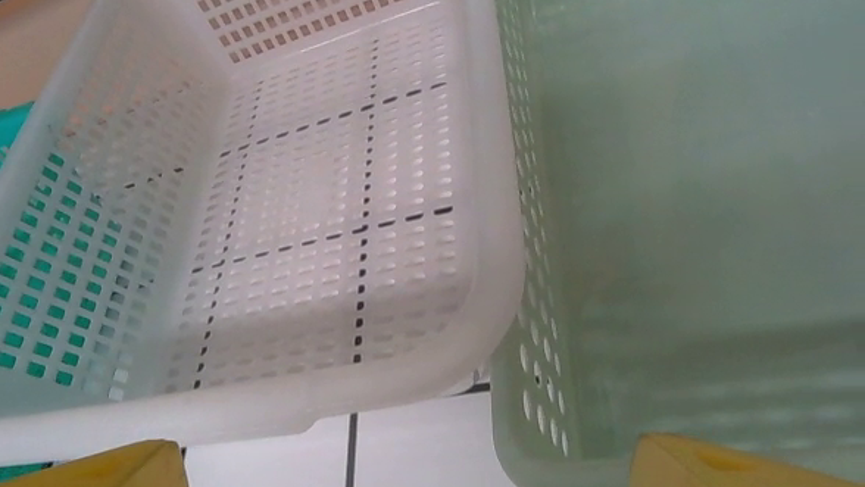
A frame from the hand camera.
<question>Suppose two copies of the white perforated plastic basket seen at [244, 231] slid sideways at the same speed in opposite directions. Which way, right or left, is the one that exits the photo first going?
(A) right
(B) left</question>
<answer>B</answer>
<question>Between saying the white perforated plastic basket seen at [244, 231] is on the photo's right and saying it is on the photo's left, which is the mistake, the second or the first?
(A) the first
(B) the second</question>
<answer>A</answer>
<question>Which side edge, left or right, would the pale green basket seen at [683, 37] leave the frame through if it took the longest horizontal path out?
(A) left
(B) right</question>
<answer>A</answer>
